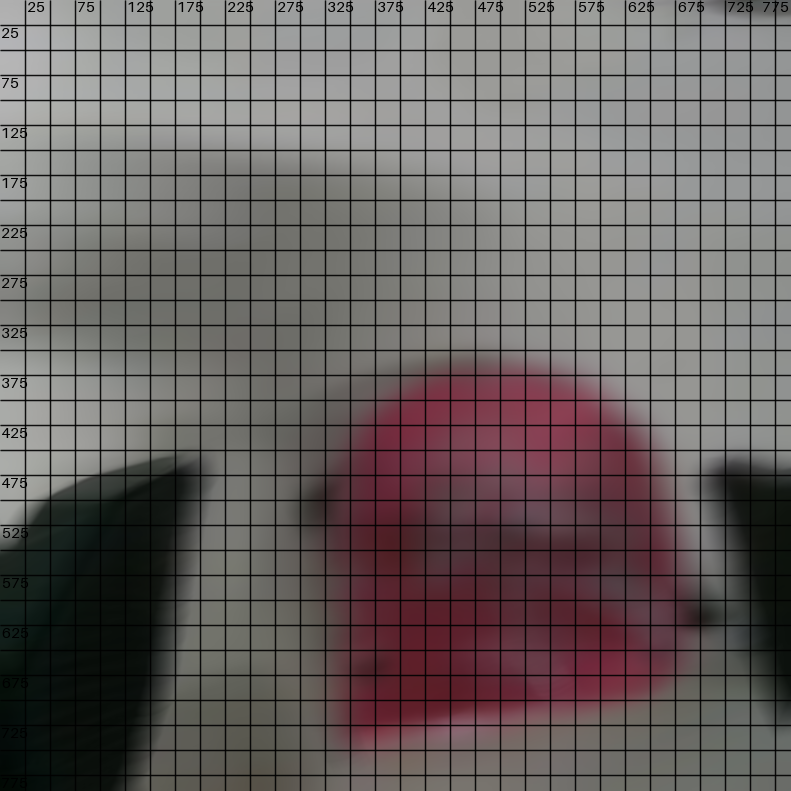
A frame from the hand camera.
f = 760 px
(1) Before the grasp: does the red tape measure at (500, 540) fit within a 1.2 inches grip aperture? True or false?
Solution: false
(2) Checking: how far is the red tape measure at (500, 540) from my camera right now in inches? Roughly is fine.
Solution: around 4 inches
